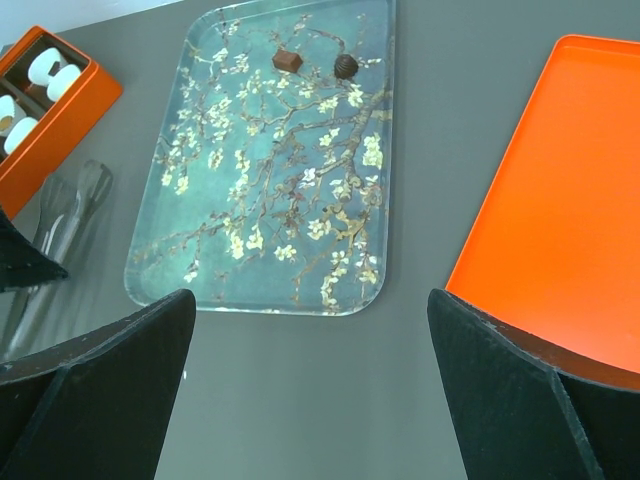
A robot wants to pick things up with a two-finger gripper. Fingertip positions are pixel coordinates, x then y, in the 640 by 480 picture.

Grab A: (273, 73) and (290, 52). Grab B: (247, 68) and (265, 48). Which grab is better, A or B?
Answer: A

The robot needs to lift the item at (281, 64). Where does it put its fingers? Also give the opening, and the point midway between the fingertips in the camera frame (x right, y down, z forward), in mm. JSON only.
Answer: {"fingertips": [[277, 46], [304, 81]], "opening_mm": 82, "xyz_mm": [-39, -236, 513]}

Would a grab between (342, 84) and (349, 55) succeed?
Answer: Yes

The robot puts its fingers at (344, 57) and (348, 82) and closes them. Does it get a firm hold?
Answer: Yes

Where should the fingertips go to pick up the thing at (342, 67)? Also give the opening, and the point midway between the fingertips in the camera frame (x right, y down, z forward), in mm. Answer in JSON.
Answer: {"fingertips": [[342, 50], [349, 89]], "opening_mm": 65, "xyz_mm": [32, -214, 482]}

